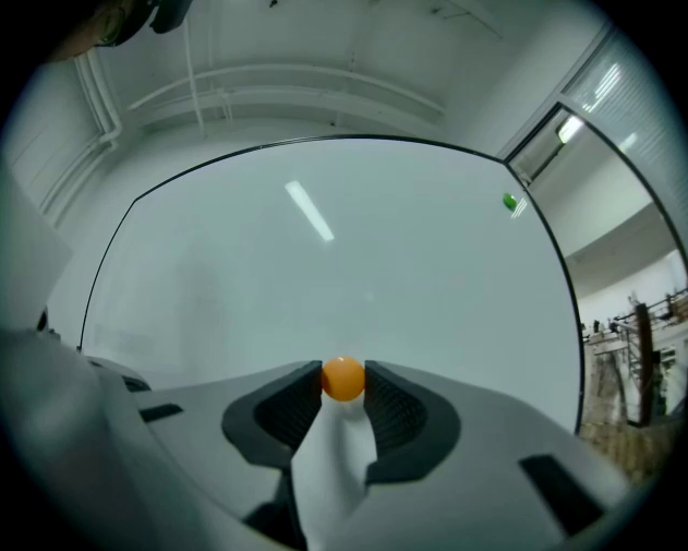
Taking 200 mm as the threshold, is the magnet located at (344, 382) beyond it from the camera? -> No.
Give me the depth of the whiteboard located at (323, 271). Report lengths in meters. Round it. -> Approx. 0.16 m.
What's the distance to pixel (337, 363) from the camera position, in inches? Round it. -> Approx. 4 in.
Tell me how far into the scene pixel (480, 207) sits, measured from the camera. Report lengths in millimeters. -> Approx. 184 mm.
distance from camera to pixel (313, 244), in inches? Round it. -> Approx. 7 in.
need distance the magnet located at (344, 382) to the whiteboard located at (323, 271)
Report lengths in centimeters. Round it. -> Approx. 10 cm.
